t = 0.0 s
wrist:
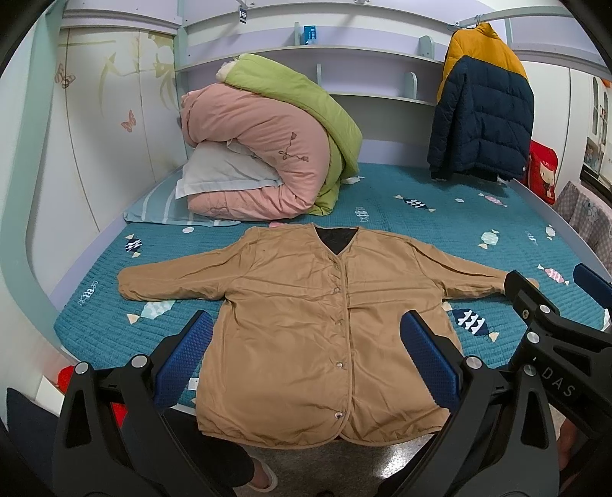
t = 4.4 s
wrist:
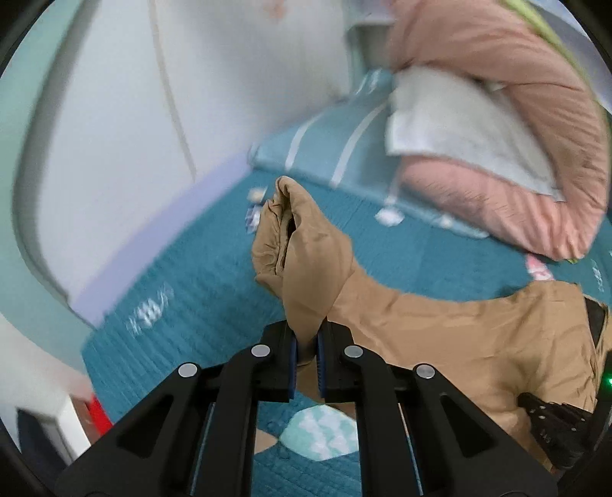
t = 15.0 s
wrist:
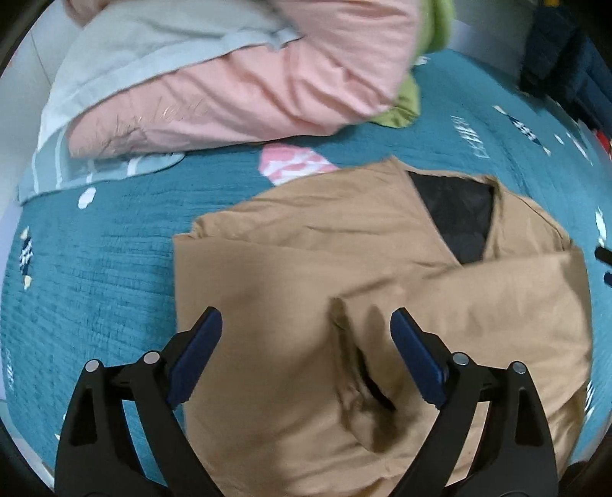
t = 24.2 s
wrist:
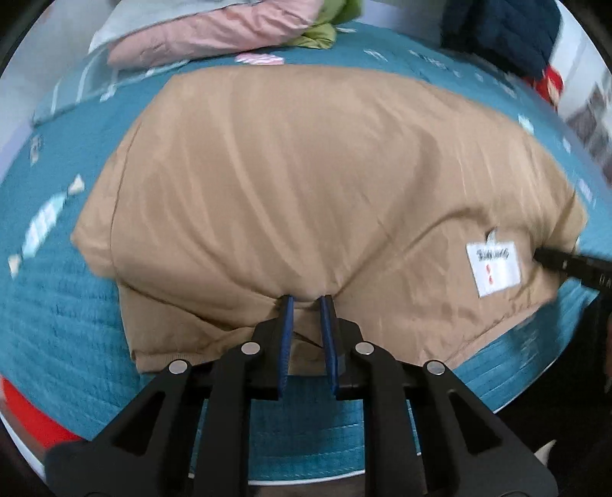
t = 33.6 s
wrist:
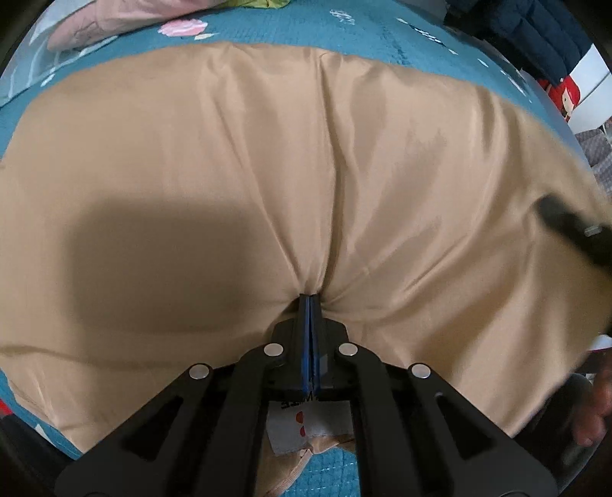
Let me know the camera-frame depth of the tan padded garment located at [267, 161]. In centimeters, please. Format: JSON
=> {"result_cm": 11.9}
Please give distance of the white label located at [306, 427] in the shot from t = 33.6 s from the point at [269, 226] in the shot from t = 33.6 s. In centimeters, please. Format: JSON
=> {"result_cm": 9.7}
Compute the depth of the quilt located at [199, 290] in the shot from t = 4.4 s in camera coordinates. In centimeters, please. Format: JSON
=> {"result_cm": 29.7}
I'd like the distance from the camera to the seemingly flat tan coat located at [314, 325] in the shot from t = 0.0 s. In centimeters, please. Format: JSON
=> {"result_cm": 40.6}
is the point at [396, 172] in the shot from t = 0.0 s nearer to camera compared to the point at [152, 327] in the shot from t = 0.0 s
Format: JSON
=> {"result": false}
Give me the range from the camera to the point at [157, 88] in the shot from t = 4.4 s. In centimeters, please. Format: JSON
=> {"result_cm": 24.9}
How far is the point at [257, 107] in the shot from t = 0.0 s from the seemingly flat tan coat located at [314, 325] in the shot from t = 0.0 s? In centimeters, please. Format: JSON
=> {"result_cm": 61.6}
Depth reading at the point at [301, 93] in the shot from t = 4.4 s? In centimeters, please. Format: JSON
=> {"result_cm": 53.7}
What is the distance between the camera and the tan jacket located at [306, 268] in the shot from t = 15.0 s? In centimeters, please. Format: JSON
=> {"result_cm": 15.8}
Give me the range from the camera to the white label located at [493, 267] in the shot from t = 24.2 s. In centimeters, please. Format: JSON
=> {"result_cm": 11.9}
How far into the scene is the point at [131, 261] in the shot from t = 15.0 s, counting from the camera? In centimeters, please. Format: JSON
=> {"result_cm": 18.9}
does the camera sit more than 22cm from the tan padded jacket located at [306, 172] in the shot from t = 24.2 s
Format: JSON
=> {"result": false}
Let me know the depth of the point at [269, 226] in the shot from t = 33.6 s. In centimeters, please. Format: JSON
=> {"result_cm": 11.6}
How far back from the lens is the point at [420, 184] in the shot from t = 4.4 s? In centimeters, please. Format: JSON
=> {"result_cm": 32.8}
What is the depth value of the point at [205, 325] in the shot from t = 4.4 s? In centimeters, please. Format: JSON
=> {"result_cm": 26.3}
